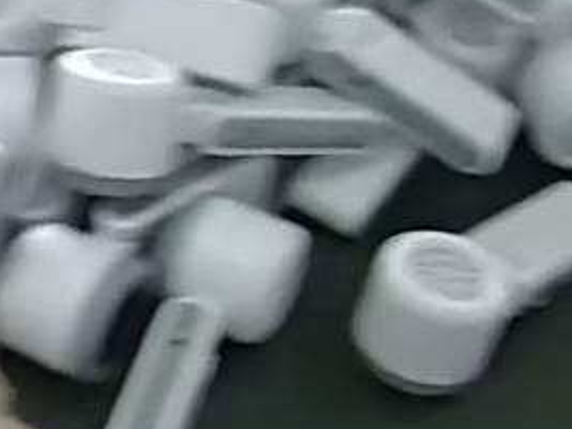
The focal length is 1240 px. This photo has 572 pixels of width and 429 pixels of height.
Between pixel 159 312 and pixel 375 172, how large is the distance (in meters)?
0.16

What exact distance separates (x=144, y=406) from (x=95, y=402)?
4.4 cm

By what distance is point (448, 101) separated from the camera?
2.049 ft

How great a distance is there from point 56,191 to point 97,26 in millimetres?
91

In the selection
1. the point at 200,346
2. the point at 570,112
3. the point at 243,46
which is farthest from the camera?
the point at 570,112

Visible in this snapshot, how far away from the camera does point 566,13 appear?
0.67 m

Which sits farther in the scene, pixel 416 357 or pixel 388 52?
pixel 388 52

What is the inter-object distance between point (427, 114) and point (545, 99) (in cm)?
8.5

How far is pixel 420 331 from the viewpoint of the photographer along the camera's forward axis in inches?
21.35

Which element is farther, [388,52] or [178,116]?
[388,52]

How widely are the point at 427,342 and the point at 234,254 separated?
0.09 meters

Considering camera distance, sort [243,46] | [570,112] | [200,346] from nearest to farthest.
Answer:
[200,346], [243,46], [570,112]

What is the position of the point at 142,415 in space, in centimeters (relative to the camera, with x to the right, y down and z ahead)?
(-5.8, 8.1, 49.6)

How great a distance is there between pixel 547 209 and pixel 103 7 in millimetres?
240

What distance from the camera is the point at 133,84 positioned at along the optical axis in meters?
0.55

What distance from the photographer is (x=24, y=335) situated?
0.52 m

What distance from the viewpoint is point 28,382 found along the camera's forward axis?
1.774ft

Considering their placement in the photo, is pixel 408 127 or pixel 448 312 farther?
pixel 408 127

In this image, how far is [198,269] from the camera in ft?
1.79

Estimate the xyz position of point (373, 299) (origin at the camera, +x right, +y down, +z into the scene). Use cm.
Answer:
(3.9, 3.8, 55.9)

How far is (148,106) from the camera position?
1.830 feet

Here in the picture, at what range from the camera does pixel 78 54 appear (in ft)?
1.83

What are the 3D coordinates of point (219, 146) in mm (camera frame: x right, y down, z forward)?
(-31, -32, 579)
